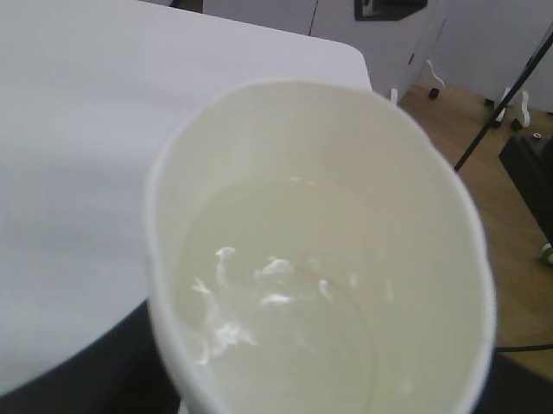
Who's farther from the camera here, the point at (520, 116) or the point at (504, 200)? The point at (520, 116).
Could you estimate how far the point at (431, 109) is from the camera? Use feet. ~6.2 ft.
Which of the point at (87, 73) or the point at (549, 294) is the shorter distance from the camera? The point at (87, 73).
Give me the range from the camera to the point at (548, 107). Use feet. ~6.6 ft.
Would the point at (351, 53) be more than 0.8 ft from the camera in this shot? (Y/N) Y.
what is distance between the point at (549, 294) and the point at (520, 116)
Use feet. ~3.2 ft.
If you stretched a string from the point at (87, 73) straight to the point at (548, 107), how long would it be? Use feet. ~7.2 ft.
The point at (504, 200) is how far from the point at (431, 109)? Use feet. ~1.7 ft.
